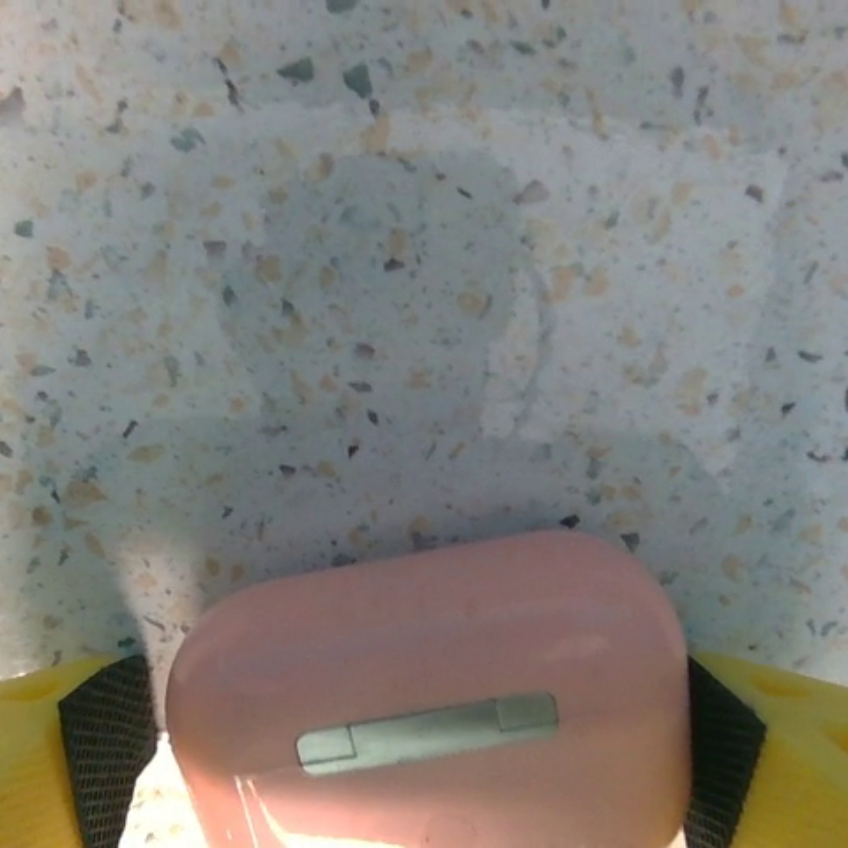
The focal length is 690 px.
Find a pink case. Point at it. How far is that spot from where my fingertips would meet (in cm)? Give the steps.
Where the fingertips would meet: at (399, 688), depth ~ 9.3 cm
Pink case: at (423, 689), depth ~ 7.1 cm
Ahead = object depth - fingertip depth = 7.1 - 9.3 = -2.2 cm
Right of the fingertips ~ 0.2 cm
Down from the fingertips ~ -0.8 cm
Straight-line distance = sqrt(ahead**2 + right**2 + down**2) = sqrt((-2.2)**2 + 0.2**2 + (-0.8)**2) = 2.3 cm
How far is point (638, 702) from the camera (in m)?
0.07
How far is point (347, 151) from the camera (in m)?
0.08
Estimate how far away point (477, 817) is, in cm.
7.3
